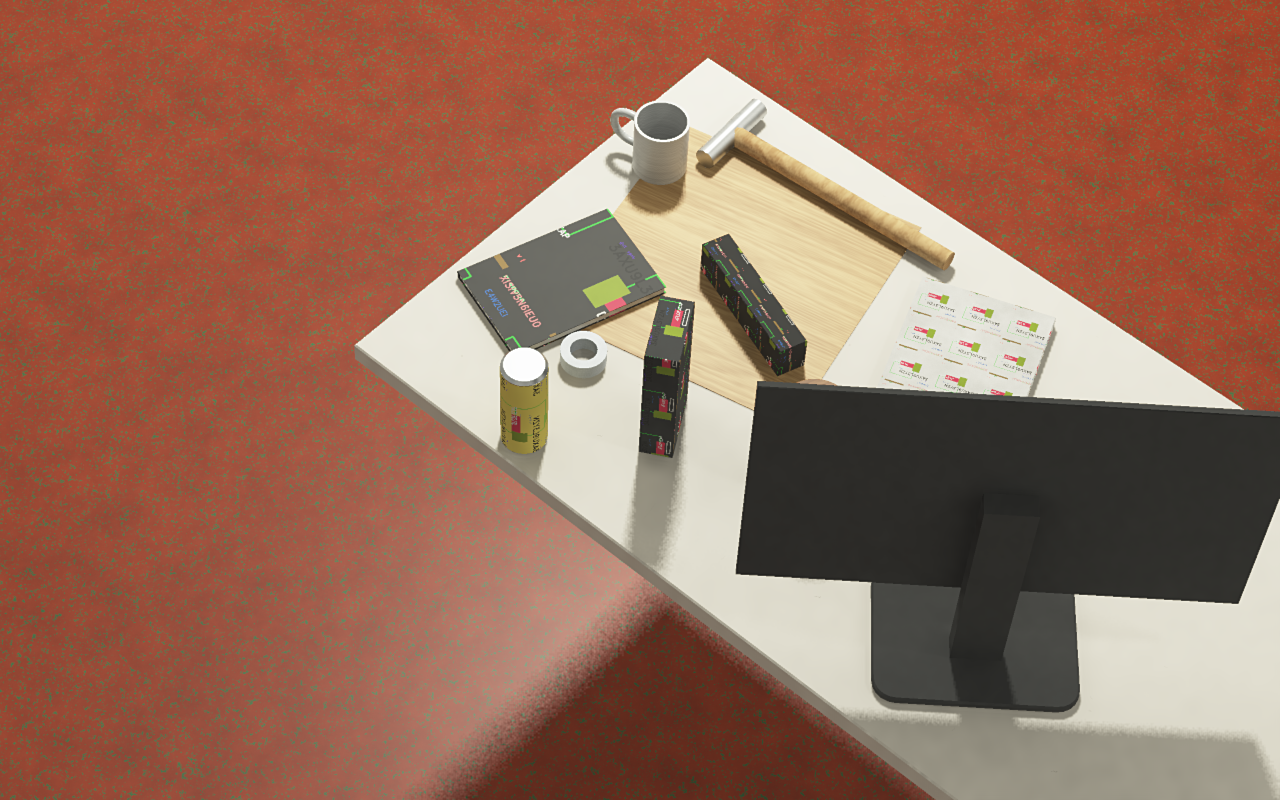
need distance the monitor at (1001, 522) to the mug at (657, 140)
[metres] Reply in plain English.
Between the monitor at (1001, 522) and the mug at (657, 140), the distance is 0.77m.
What's the camera's distance to the mug at (657, 140), in metres? Reply in plain English.
Seen from the camera, the mug at (657, 140) lies at a depth of 3.22m.
Work out which of pixel (903, 228) and the monitor at (1001, 522) is closer to the camera. Reply in plain English.
Between the monitor at (1001, 522) and pixel (903, 228), the nearer to the camera turns out to be the monitor at (1001, 522).
Now determine: pixel (316, 705) or pixel (535, 300), which is farther from the camera? Reply in plain English.
Of pixel (316, 705) and pixel (535, 300), the more distant from the viewpoint is pixel (316, 705).
I'd like the distance from the camera to the box at (666, 376). [metres] Reply in plain English.
From the lens, the box at (666, 376) is about 2.92m away.
Checking: how far is pixel (285, 652) from my camera right now, in metres? Reply in plain English.
By my estimate, pixel (285, 652) is 3.69m from the camera.
Work out how far pixel (1210, 591) is from the camera's viewpoint. [metres] Reply in plain English.
The camera sees pixel (1210, 591) at a depth of 2.80m.
Guess how far pixel (463, 277) is from the lens. [metres] Reply in plain English.
From where the picture was taken, pixel (463, 277) is about 3.16m away.
